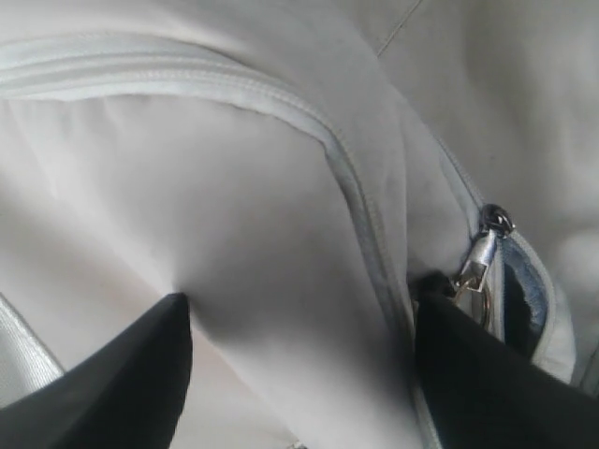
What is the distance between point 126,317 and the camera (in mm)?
160

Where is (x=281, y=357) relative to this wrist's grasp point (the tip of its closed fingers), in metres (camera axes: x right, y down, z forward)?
(-0.006, 0.005, -0.010)

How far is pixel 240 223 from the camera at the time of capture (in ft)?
0.351

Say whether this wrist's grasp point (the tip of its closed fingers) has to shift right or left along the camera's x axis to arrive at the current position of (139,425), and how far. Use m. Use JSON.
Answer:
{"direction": "left", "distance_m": 0.031}

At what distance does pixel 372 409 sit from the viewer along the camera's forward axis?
0.108m

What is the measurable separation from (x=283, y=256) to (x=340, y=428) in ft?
0.142

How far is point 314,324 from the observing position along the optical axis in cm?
10.7

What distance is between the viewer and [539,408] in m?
0.069

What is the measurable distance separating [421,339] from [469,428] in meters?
0.027

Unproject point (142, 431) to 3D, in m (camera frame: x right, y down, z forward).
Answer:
(-0.029, 0.043, 0.088)

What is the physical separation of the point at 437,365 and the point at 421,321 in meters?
0.012

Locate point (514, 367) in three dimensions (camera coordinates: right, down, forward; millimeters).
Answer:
(38, 29, 82)

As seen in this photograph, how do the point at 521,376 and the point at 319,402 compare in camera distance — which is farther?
the point at 319,402

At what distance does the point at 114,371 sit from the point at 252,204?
1.73 inches

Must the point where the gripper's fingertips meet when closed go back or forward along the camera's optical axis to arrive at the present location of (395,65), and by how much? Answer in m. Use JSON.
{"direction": "forward", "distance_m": 0.177}

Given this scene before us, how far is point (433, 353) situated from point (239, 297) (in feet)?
0.153

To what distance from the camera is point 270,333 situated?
4.31 inches

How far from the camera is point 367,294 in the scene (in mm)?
107

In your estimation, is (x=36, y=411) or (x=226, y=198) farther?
(x=226, y=198)

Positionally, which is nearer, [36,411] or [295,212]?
[36,411]

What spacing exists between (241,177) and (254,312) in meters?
0.032

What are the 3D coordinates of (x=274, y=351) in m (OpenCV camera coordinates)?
(-0.006, 0.035, 0.110)

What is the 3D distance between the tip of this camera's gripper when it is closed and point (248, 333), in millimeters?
16

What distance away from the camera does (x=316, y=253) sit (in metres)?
0.106

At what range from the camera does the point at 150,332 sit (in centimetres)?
9.4
